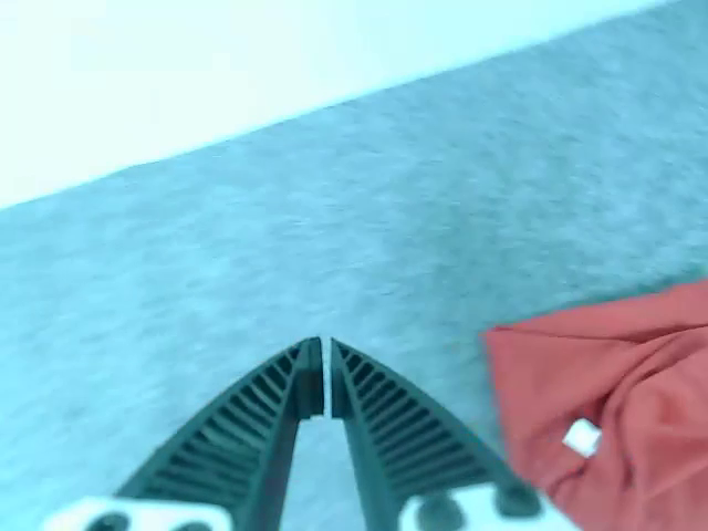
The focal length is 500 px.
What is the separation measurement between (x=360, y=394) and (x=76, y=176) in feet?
1.326

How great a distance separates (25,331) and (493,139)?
384mm

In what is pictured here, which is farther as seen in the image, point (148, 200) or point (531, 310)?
point (148, 200)

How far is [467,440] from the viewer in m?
0.091

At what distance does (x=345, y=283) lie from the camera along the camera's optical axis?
0.359 metres

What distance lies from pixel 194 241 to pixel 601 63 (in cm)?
34.9

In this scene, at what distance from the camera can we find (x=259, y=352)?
1.146 feet

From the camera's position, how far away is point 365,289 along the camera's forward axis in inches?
14.02

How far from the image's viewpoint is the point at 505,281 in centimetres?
34.5

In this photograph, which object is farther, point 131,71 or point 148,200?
point 148,200

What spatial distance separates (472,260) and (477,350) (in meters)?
0.064

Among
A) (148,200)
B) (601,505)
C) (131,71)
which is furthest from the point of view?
(148,200)

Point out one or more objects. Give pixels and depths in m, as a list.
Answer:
- red shirt (620, 420): 0.296 m

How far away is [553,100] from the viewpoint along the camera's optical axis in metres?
0.390

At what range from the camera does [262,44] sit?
0.376 m

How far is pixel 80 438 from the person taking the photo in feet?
1.129

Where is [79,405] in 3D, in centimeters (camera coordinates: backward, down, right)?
(-35.2, 9.7, -19.2)

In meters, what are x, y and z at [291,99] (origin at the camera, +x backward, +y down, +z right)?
(-0.420, -0.141, -0.051)
